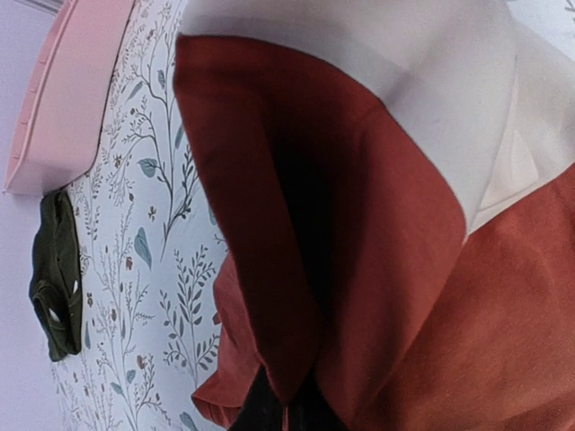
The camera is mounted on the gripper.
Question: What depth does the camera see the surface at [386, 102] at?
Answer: approx. 8.2 cm

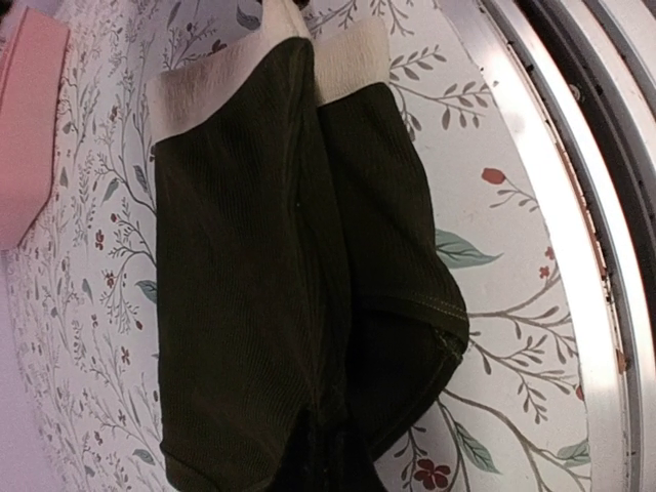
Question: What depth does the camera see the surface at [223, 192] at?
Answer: approx. 14.5 cm

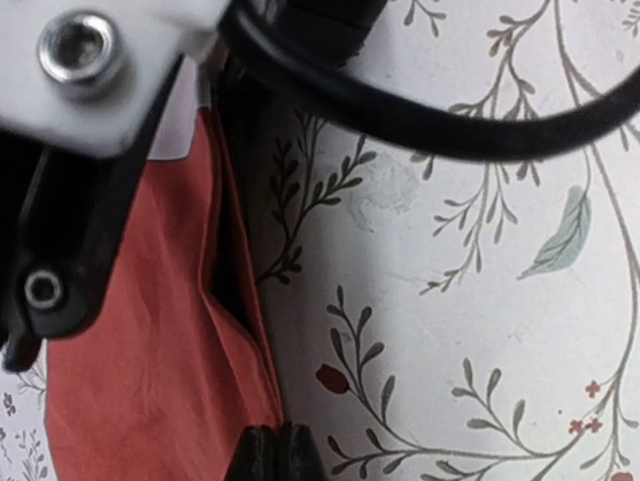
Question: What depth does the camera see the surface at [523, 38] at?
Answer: approx. 11.3 cm

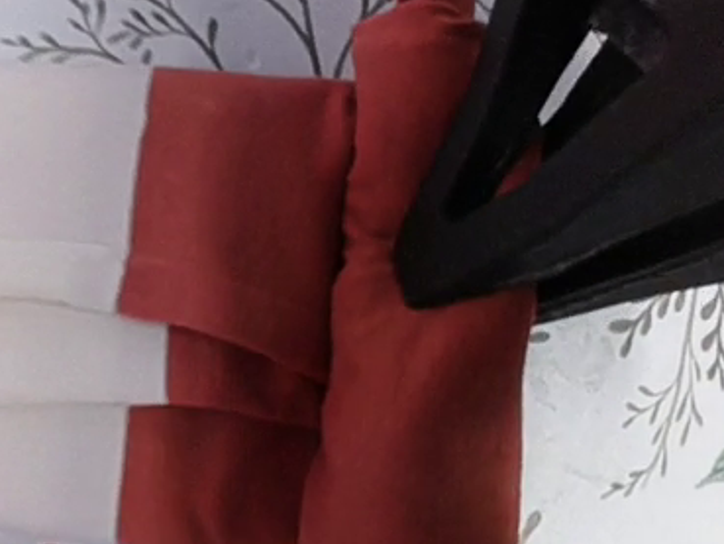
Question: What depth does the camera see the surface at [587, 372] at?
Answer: approx. 14.0 cm

